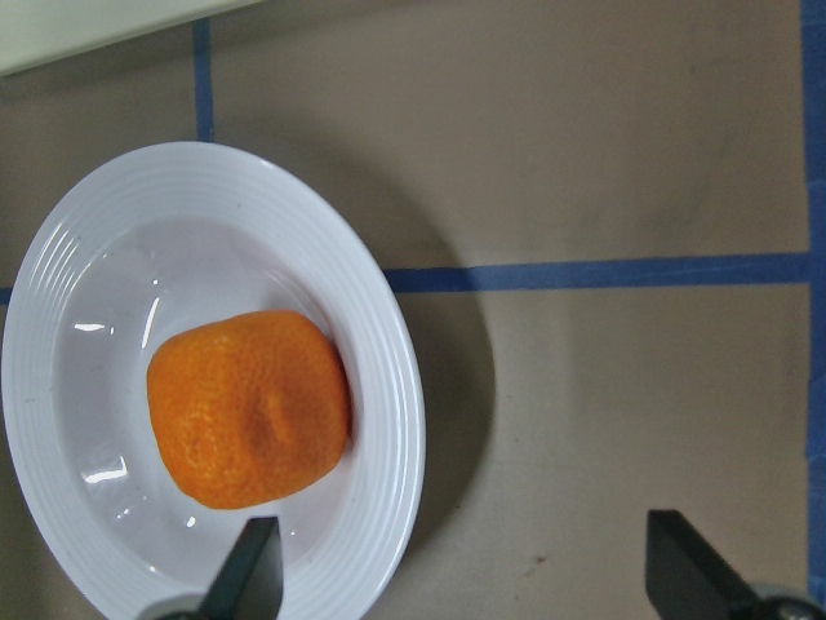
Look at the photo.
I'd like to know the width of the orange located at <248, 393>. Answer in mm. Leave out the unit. 69
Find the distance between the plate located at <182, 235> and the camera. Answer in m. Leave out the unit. 0.258
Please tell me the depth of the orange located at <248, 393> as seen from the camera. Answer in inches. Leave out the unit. 7.8
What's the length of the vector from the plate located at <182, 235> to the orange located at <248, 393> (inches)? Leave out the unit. 3.8
